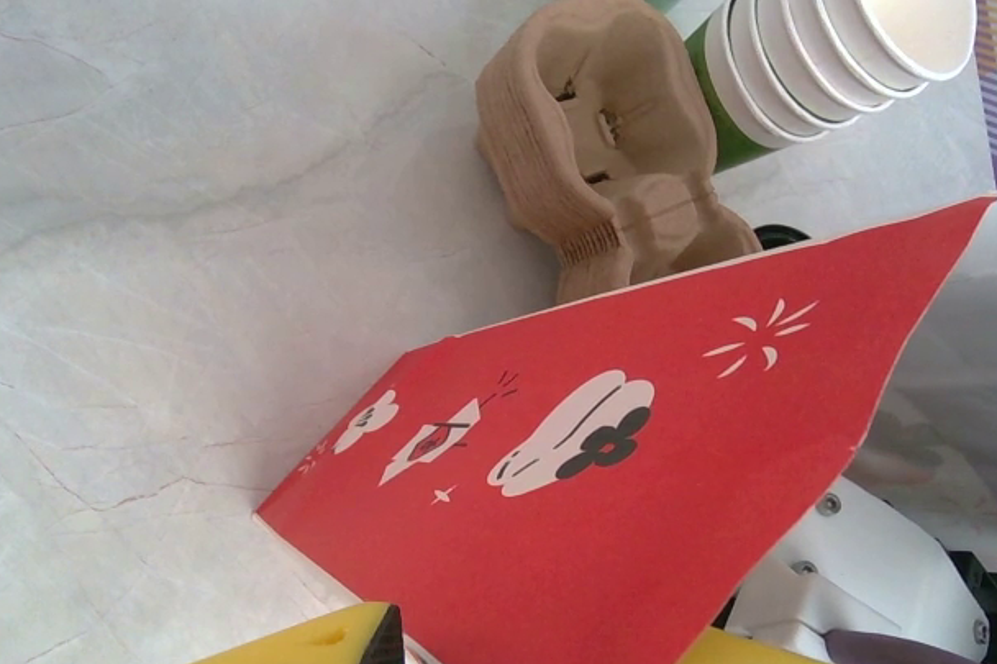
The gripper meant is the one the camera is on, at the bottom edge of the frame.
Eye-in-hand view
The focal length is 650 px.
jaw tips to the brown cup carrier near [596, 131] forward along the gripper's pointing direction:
0.301m
